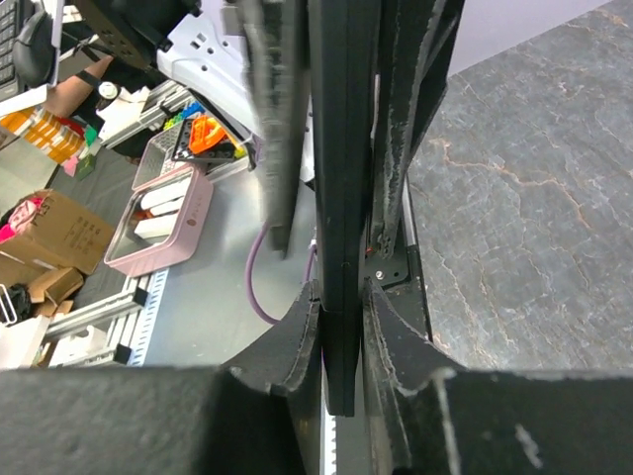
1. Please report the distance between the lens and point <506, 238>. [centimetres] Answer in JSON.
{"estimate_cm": 46.5}
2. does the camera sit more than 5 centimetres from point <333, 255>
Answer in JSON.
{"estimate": true}
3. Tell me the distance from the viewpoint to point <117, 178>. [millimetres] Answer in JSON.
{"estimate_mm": 3172}
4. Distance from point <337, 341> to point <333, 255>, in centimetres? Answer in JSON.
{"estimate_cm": 3.0}
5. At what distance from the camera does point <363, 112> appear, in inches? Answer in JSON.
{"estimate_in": 3.2}
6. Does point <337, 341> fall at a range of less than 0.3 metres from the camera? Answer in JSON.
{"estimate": true}
